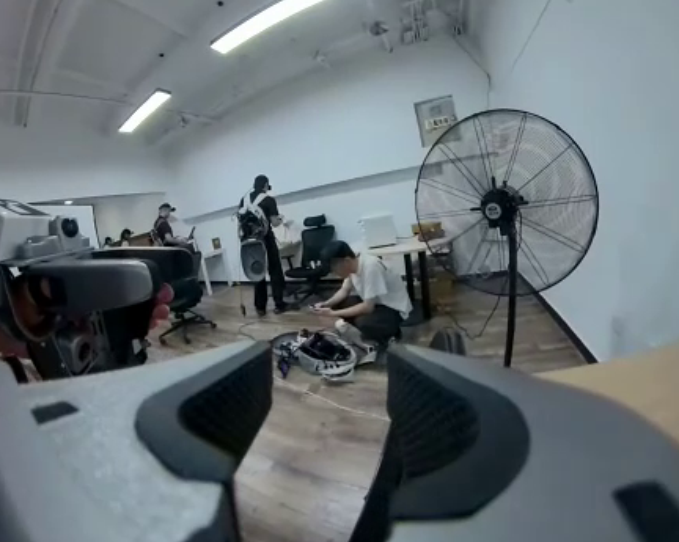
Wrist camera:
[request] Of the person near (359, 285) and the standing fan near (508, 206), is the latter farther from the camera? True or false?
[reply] False
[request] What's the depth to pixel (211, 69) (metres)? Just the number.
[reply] 2.245
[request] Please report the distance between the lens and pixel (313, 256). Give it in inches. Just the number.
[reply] 132.0
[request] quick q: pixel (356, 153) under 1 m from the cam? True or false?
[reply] False
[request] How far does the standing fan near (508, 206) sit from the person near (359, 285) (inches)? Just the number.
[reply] 46.8
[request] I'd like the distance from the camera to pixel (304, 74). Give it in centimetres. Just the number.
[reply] 267.6
